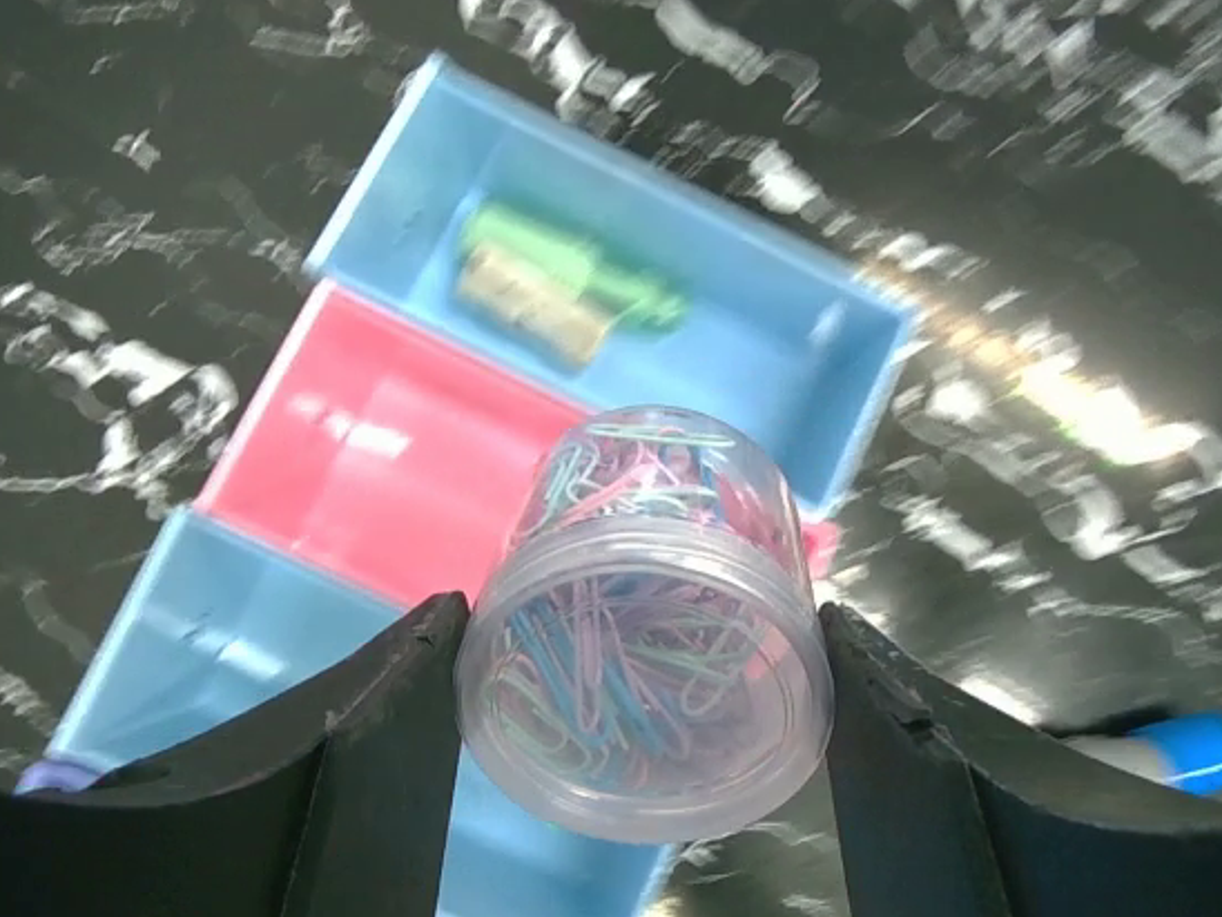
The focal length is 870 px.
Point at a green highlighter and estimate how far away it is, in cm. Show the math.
Pixel: (571, 259)
Edge pixels: (470, 218), (681, 318)
Apparent span = √((681 - 470)² + (318 - 218)²) = 233 px
True span ≈ 8.4 cm
Distance from the camera = focal length × true span / apparent span = 870 × 8.4 / 233 = 31.4 cm
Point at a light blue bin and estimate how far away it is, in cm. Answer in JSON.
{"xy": [783, 349], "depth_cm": 33.1}
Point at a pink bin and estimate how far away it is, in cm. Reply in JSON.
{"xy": [382, 454], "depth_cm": 31.6}
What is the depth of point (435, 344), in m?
0.259
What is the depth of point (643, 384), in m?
0.328
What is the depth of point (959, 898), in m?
0.082
